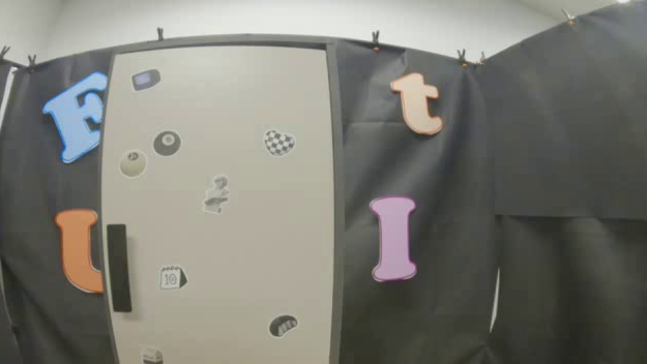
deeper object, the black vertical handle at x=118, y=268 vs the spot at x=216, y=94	spot at x=216, y=94
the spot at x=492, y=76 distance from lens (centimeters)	120
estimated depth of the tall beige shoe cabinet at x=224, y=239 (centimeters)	43
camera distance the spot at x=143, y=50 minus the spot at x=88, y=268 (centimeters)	-43
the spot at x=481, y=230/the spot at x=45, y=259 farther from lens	spot at x=481, y=230
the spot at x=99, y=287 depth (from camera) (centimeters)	87
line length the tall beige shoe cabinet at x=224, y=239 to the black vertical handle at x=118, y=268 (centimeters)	16
